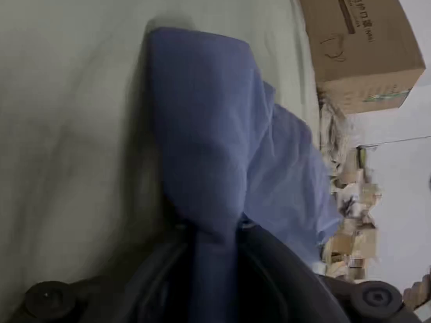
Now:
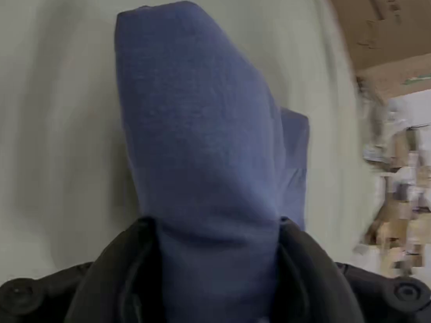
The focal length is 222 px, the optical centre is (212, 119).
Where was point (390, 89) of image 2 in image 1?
[351, 105]
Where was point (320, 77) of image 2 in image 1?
[293, 73]
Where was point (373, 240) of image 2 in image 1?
[320, 255]
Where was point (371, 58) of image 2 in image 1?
[336, 70]
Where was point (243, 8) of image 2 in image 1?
out of view
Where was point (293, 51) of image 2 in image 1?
[271, 32]
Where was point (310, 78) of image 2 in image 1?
[285, 69]
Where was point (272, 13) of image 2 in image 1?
out of view
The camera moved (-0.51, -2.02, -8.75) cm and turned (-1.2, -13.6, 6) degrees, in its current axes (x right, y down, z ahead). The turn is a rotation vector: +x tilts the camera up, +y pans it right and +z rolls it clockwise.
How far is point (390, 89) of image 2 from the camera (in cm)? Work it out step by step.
Same point in image 1: (351, 105)
Lens distortion: too large to triangulate
Estimated depth: about 91.3 cm
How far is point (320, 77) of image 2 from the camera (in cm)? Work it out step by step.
Same point in image 1: (293, 73)
Lens distortion: too large to triangulate
Estimated depth: about 40.3 cm
